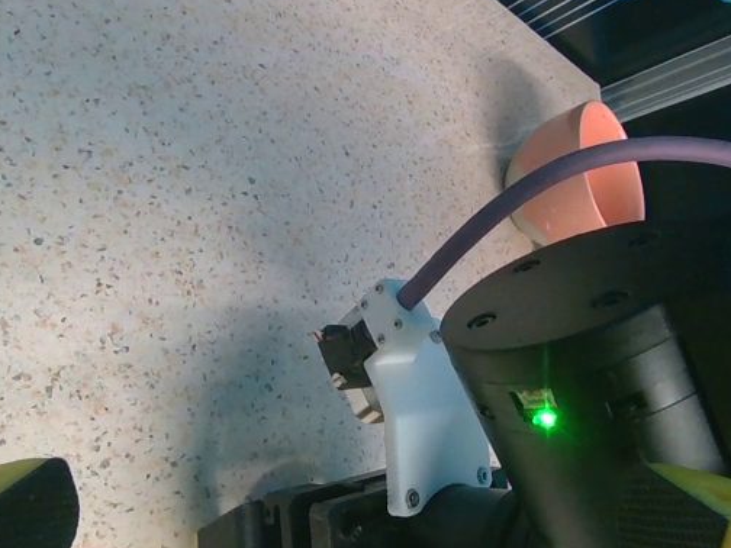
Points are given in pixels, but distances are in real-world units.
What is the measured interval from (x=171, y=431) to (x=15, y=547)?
16.2cm

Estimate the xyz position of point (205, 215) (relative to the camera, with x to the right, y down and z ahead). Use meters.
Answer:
(-0.077, -0.028, 0.267)

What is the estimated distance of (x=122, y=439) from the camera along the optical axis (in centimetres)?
21.9

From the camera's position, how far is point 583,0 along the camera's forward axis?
1.859 ft

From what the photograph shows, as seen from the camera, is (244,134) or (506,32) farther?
(506,32)

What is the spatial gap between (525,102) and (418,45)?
15.9 centimetres

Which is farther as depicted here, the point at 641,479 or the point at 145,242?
the point at 145,242

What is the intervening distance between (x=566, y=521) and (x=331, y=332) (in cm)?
11.8

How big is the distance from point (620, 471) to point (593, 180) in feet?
1.443

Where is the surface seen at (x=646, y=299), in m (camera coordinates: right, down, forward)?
(0.047, 0.004, 0.097)

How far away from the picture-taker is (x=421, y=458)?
0.608 feet

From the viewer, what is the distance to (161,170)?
255 mm

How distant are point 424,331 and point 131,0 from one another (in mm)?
206

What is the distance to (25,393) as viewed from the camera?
7.78 inches

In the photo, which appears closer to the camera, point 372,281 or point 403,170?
point 372,281

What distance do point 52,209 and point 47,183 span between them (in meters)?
0.011

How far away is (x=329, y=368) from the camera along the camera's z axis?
0.213 metres

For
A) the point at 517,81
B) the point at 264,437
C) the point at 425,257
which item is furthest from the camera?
the point at 517,81

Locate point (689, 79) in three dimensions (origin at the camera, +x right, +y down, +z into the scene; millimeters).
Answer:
(373, -224, 667)

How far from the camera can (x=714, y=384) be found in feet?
0.311

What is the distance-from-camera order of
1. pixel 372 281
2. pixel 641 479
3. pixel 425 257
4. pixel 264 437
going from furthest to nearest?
pixel 425 257 → pixel 372 281 → pixel 264 437 → pixel 641 479

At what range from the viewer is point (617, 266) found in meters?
0.116

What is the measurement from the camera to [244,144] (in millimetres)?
293
